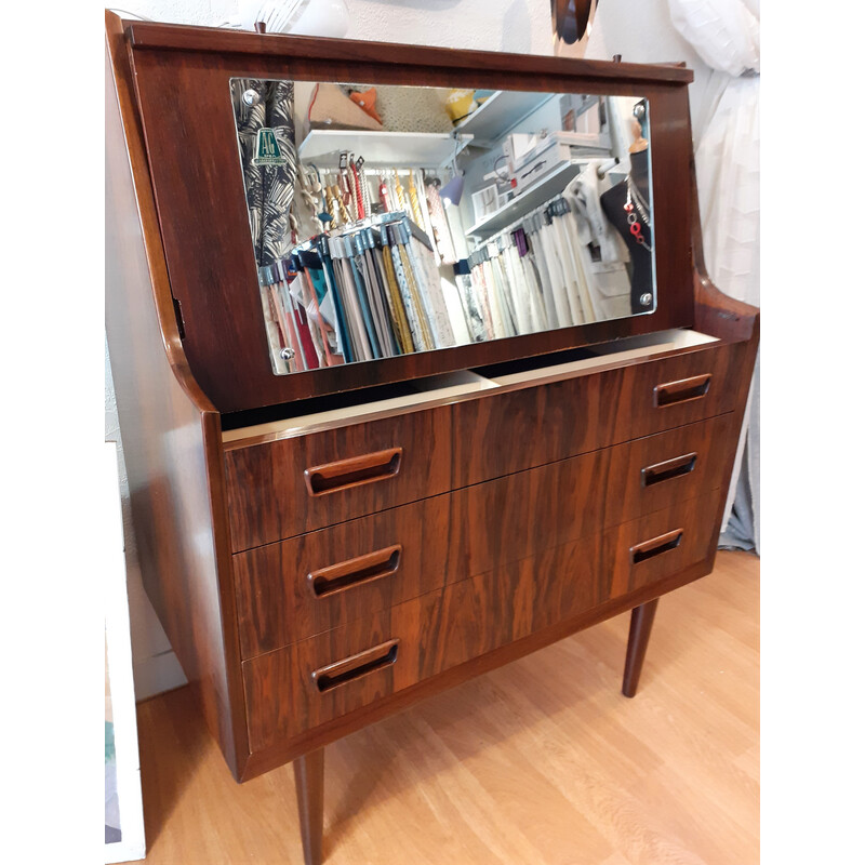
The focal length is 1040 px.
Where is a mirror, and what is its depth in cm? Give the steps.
Pixel: (441, 215)
Endpoints: (250, 218), (652, 212)
Apparent size = √((652 - 250)² + (218 - 212)²) = 402 px
Physical size ≈ 59.0 cm
Depth = focal length × physical size / apparent size = 1040 × 59.0 / 402 = 152.6 cm
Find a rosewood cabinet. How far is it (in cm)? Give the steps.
Pixel: (372, 461)
Endpoints: (106, 13), (631, 694)
Apparent size = √((631 - 106)² + (694 - 13)²) = 860 px
Physical size ≈ 119.7 cm
Depth = focal length × physical size / apparent size = 1040 × 119.7 / 860 = 144.8 cm
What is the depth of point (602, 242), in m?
1.713
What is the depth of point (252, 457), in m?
1.270
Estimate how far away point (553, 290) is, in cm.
165.9
